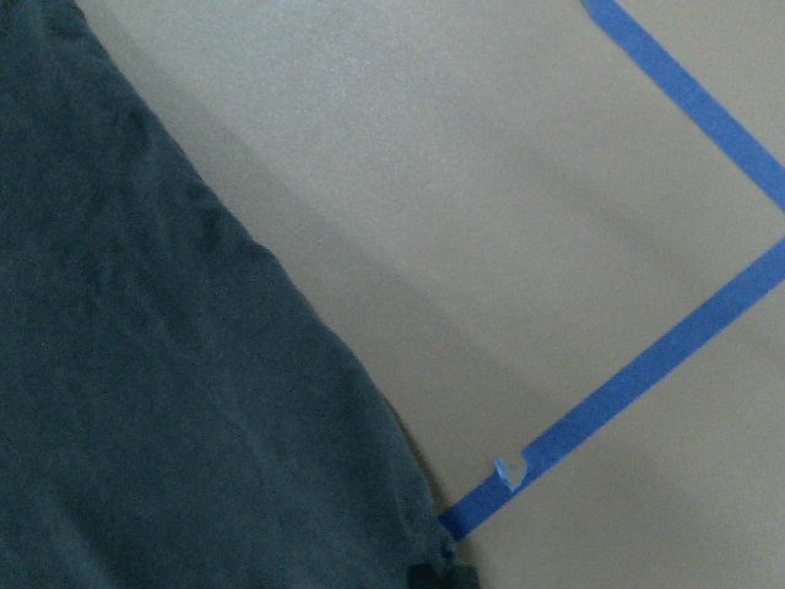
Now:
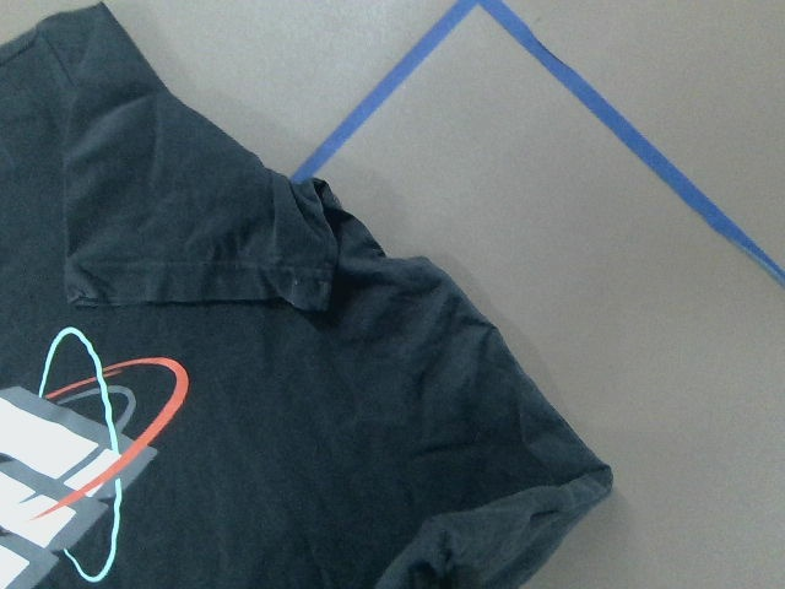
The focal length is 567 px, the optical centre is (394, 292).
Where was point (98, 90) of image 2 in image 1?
out of view
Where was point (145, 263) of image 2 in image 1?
out of view
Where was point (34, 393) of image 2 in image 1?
out of view
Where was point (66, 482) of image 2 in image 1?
out of view
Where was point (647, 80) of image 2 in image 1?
out of view
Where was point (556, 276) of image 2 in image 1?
out of view
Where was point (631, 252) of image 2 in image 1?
out of view
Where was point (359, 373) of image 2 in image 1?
out of view
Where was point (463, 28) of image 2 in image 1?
out of view
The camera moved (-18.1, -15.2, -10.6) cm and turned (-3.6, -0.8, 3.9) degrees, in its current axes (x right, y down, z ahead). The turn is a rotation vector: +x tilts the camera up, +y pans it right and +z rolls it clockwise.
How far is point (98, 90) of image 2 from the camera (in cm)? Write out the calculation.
Same point in image 1: out of view, so can't triangulate
Depth by eye ≈ 35.7 cm
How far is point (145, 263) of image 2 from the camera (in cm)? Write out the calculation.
Same point in image 1: out of view, so can't triangulate
Depth by eye ≈ 36.6 cm
